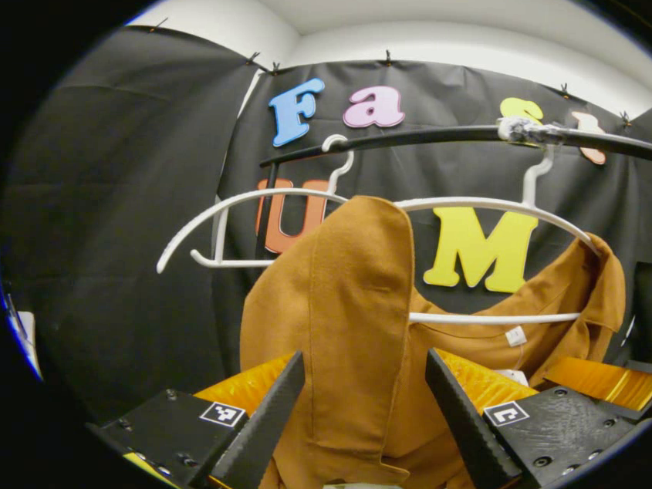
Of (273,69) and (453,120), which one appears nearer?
(453,120)

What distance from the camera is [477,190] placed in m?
0.618

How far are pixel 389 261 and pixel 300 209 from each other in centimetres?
72.1

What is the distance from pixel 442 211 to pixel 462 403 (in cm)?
65.7

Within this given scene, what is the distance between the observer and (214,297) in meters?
0.909

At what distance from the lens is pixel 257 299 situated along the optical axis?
0.491ft

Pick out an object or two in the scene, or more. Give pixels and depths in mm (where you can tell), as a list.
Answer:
- white hanger [493,203]
- black rail [416,137]: 199 mm
- brown garment [354,328]: 129 mm

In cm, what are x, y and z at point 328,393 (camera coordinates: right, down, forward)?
(-0.3, 10.3, 12.5)

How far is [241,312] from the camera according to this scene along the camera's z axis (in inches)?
34.62

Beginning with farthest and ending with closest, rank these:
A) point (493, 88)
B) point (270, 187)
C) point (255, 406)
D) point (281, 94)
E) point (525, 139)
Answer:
point (281, 94), point (493, 88), point (270, 187), point (525, 139), point (255, 406)

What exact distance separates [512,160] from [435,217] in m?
0.348

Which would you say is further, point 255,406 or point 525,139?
point 525,139

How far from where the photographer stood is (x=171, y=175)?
2.341 feet

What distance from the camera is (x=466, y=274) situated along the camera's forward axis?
0.607 meters

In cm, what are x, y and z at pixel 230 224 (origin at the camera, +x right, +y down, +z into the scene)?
(-37.2, -8.5, 90.3)

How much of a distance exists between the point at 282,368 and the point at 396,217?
0.370ft

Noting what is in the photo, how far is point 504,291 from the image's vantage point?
56.2cm

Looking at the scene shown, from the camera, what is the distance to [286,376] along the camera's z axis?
11.0cm
